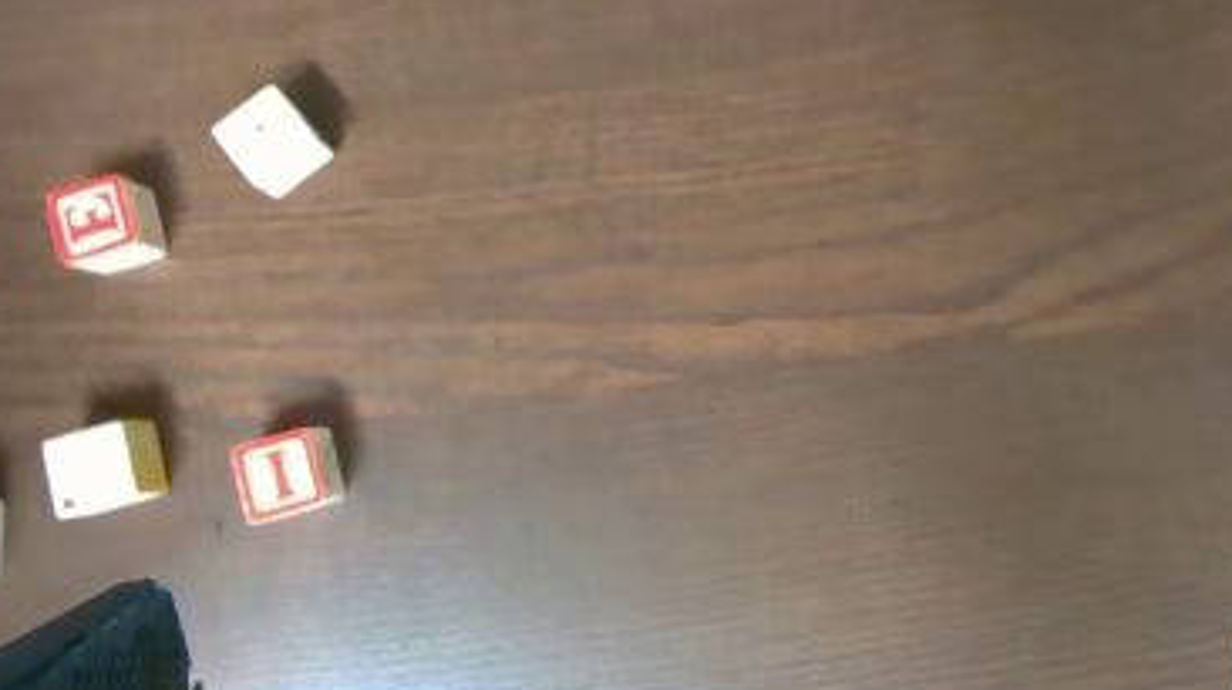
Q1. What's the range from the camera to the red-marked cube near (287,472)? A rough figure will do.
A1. Roughly 42cm.

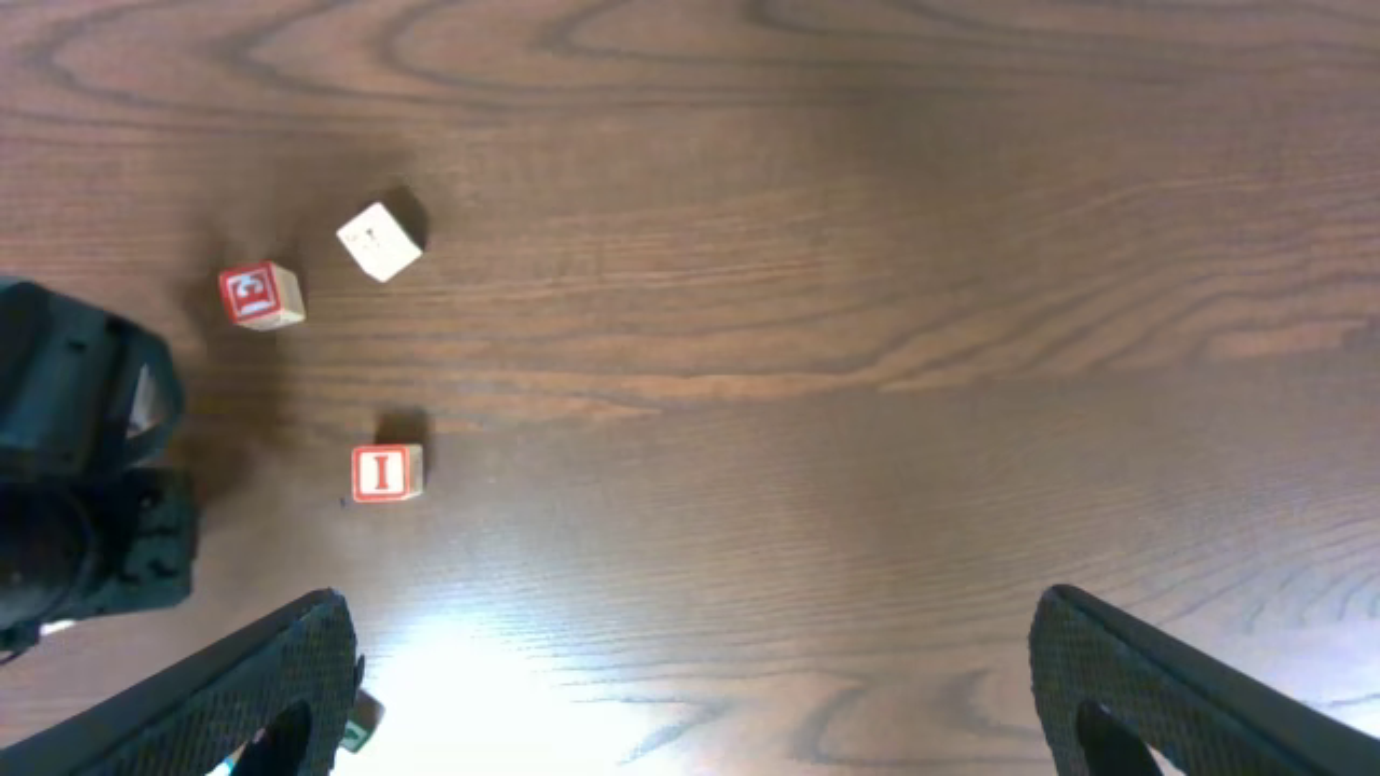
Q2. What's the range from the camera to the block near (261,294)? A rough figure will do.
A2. Roughly 39cm.

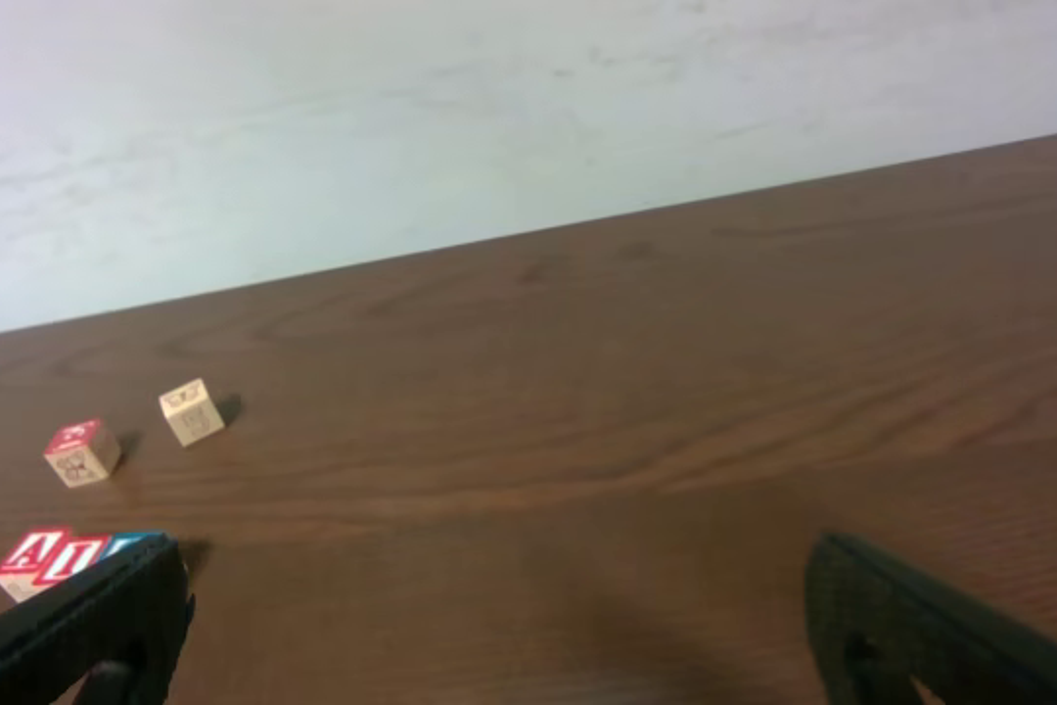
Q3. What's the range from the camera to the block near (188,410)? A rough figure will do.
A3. Roughly 43cm.

